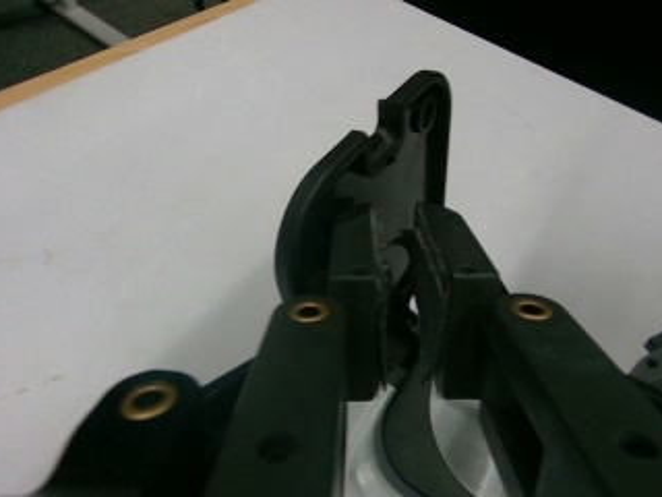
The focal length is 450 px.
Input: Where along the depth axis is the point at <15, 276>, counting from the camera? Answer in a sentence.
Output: The point at <15, 276> has a depth from the camera of 24.0 centimetres.
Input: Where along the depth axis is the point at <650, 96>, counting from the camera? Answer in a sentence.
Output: The point at <650, 96> has a depth from the camera of 44.9 centimetres.
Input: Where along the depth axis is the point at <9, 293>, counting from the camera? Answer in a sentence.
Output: The point at <9, 293> has a depth from the camera of 23.4 centimetres.
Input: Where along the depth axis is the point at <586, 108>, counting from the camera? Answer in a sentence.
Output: The point at <586, 108> has a depth from the camera of 40.1 centimetres.
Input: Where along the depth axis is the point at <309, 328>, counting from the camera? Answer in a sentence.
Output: The point at <309, 328> has a depth from the camera of 7.2 centimetres.
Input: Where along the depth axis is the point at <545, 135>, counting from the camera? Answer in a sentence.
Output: The point at <545, 135> has a depth from the camera of 36.8 centimetres.
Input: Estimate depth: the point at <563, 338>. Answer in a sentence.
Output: In camera coordinates, the point at <563, 338> has a depth of 6.5 centimetres.
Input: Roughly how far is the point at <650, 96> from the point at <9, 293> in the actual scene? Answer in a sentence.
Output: The actual distance between the point at <650, 96> and the point at <9, 293> is close to 57.3 centimetres.
